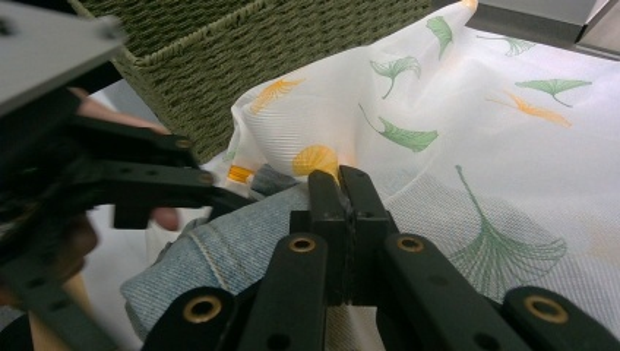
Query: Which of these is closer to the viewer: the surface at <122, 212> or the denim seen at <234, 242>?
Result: the denim seen at <234, 242>
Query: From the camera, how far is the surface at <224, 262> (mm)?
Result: about 94 millimetres
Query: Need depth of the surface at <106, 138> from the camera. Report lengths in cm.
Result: about 13.6 centimetres
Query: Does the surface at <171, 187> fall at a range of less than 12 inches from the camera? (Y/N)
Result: Y
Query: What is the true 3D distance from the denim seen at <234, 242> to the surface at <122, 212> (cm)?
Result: about 7.6 centimetres
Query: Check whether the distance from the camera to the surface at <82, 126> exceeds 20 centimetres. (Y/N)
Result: N
